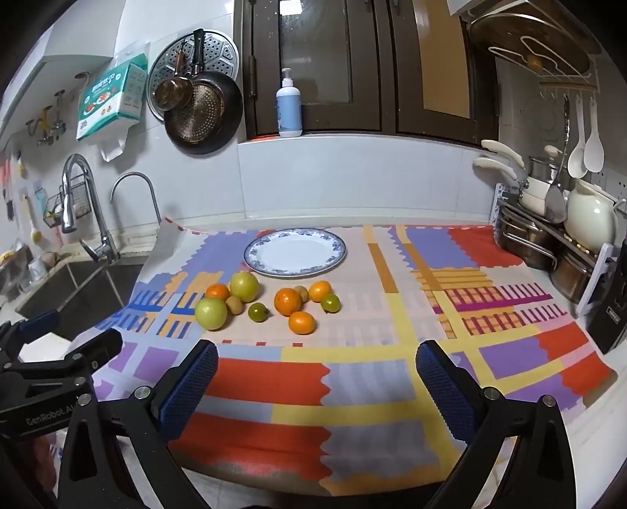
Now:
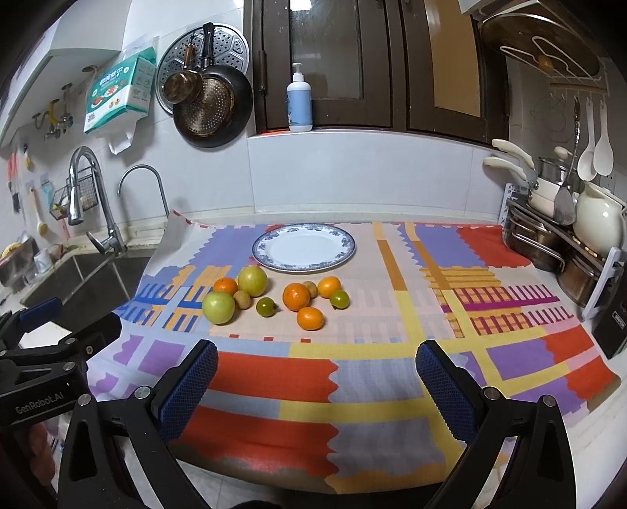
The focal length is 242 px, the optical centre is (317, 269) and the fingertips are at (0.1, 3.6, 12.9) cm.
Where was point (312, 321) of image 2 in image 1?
[303, 325]
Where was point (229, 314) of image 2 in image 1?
[221, 320]
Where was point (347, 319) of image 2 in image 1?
[338, 323]
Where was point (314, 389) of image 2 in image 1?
[307, 393]
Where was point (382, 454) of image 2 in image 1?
[375, 456]
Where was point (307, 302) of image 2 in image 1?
[298, 306]
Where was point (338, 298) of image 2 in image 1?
[329, 302]
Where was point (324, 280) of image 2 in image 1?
[315, 285]
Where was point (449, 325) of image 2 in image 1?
[441, 327]
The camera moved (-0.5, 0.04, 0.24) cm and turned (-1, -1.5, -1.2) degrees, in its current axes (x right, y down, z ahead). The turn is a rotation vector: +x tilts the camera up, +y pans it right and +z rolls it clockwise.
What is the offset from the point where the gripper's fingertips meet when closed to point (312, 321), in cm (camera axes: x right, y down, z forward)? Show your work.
In image 1: (303, 325)
Lens distortion: small
Without the rotation = (303, 325) rotated by (1, 1.5, 1.2) degrees = (308, 320)
Parallax in x = 308 − 312 = -4 px, too small to triangulate
Depth ≈ 31.2 cm
Right of the camera ≈ -0.6 cm
Down from the camera ≈ 6.9 cm
Offset = (right, down, depth) − fingertips = (-0.6, 6.9, 31.2) − (0.1, 3.6, 12.9) = (-0.7, 3.3, 18.3) cm
Between the fingers? no
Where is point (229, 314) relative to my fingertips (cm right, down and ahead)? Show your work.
In image 1: (221, 320)
Lens distortion: small
Without the rotation = (221, 320) rotated by (1, 1.5, 1.2) degrees = (228, 313)
Parallax in x = 228 − 229 = -1 px, too small to triangulate
Depth ≈ 32.2 cm
Right of the camera ≈ -12.5 cm
Down from the camera ≈ 6.4 cm
Offset = (right, down, depth) − fingertips = (-12.5, 6.4, 32.2) − (0.1, 3.6, 12.9) = (-12.6, 2.8, 19.3) cm
Between the fingers? no
